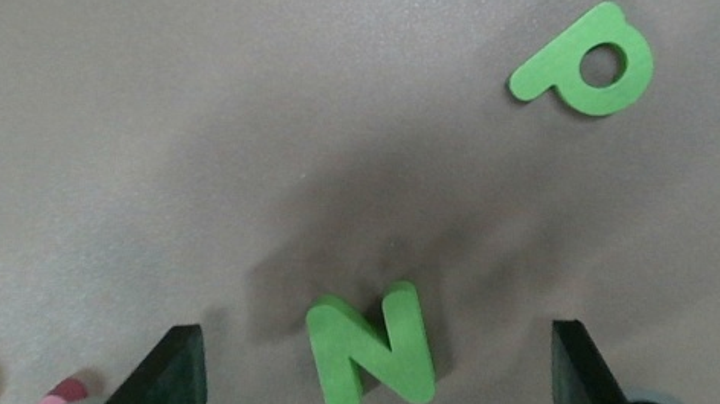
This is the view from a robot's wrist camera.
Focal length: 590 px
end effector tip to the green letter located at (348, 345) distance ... 1.3 centimetres
